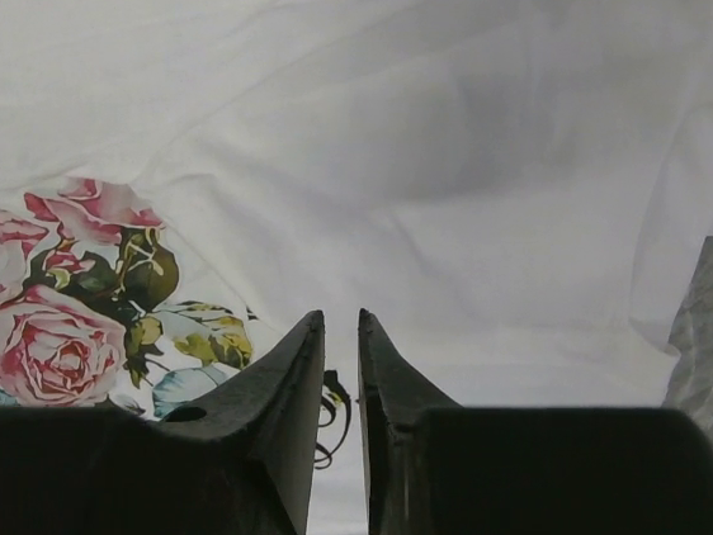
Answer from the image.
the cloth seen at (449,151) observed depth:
8 in.
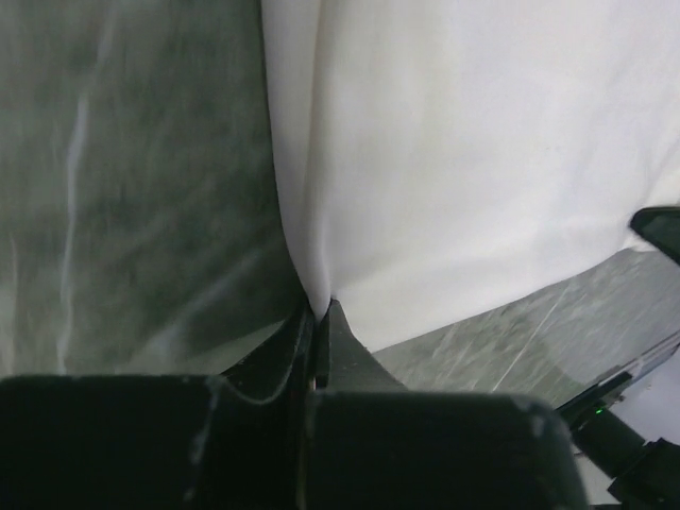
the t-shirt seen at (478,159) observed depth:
6 in.
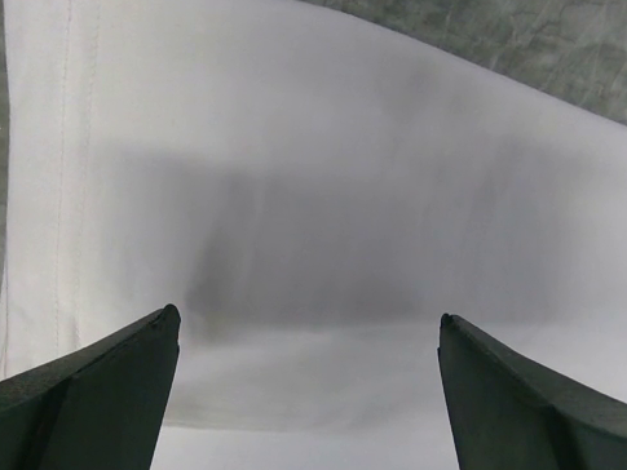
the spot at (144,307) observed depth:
7 in.
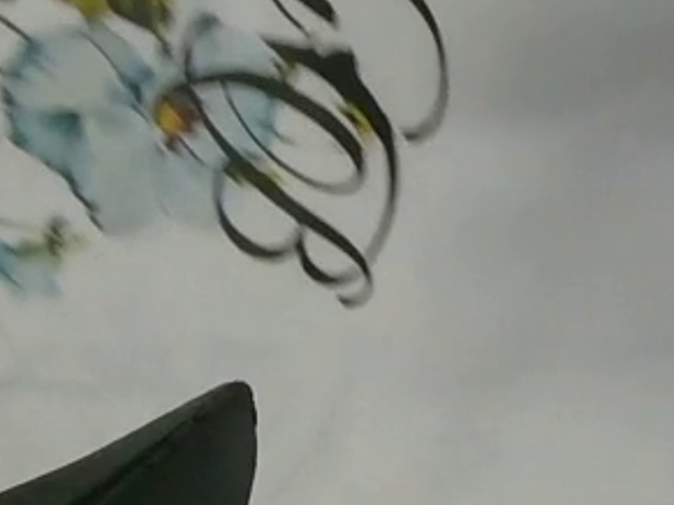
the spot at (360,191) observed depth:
9 in.
